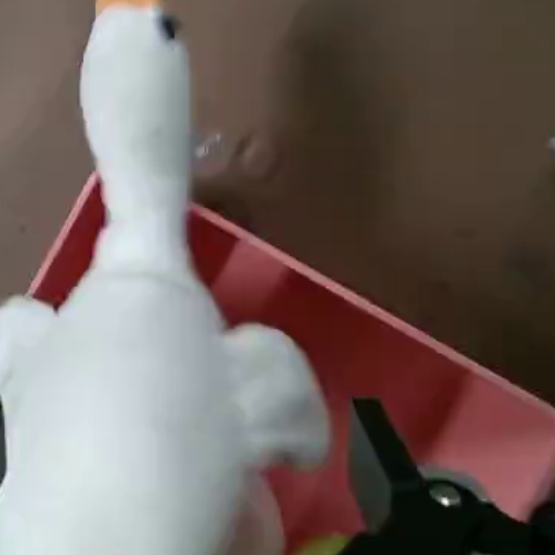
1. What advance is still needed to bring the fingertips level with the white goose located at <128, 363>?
41 millimeters
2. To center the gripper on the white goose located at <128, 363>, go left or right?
Left
